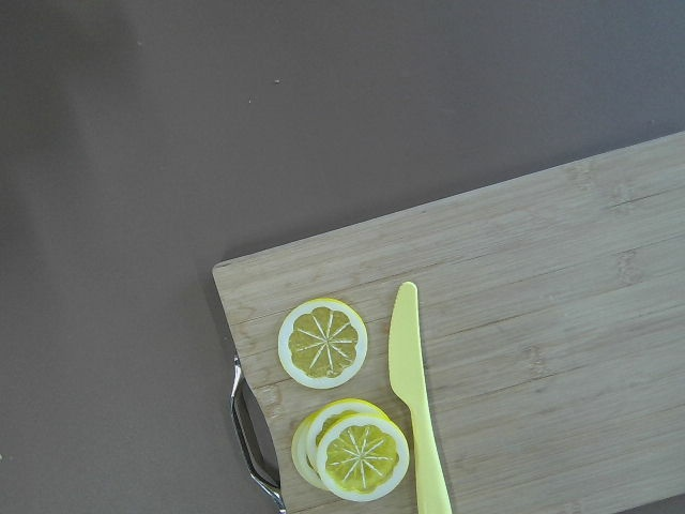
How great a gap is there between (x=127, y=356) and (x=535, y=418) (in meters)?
0.277

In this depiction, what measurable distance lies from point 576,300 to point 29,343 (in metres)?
0.365

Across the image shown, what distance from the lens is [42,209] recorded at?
1.079 feet

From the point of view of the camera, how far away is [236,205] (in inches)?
13.04

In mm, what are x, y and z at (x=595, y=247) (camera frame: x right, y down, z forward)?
(163, -8, 321)

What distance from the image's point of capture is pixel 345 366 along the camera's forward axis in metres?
0.320

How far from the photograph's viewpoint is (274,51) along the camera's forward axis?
32.3 cm

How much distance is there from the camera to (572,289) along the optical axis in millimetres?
323

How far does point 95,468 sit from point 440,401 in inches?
9.49

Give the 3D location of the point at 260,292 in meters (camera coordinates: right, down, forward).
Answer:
(-0.053, 0.021, 0.320)

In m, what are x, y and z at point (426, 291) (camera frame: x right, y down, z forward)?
(0.054, 0.021, 0.322)

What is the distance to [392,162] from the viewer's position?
331 millimetres

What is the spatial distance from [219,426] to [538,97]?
0.309 meters

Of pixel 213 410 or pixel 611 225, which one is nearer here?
pixel 611 225

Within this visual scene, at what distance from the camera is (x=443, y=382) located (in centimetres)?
32.7

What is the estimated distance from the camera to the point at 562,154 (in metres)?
0.332

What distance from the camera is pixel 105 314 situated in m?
0.335

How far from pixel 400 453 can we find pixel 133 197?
0.241 m

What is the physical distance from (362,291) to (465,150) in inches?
4.57
